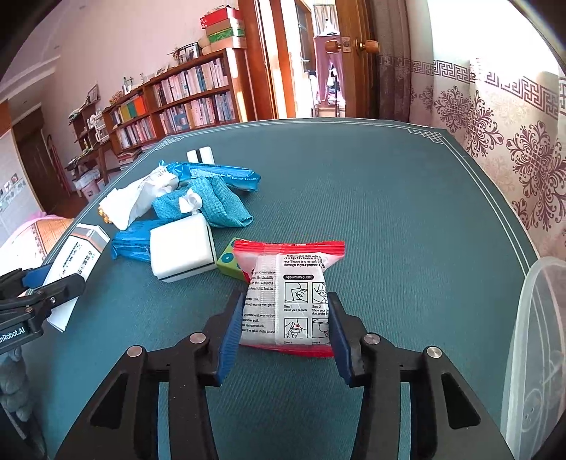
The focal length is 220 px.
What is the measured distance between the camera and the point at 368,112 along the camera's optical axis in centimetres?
73.3

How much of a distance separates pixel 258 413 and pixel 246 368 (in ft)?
0.100

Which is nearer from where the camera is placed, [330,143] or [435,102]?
[330,143]

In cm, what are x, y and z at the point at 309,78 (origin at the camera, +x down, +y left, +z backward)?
(-218.4, -34.5, -235.1)

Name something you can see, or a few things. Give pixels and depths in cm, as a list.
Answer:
- red-edged packet (290, 293): 11.0 cm
- green table (390, 199): 21.0 cm

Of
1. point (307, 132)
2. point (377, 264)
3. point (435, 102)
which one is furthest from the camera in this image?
point (435, 102)

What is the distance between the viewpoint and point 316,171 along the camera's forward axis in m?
0.264

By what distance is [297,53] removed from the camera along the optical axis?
6.557ft

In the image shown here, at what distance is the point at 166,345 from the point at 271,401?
8.6 cm

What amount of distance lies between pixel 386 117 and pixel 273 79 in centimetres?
88.3

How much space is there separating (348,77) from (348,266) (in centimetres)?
64.9

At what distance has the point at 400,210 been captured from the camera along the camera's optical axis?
0.644 ft

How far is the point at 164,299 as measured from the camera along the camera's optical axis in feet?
0.525

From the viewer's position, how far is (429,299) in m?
0.128

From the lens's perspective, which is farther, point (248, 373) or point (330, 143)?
point (330, 143)

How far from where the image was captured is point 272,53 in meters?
1.115

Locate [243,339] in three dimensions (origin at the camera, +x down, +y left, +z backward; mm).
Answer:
(50, 20, -100)

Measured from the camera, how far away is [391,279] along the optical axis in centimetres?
14.6
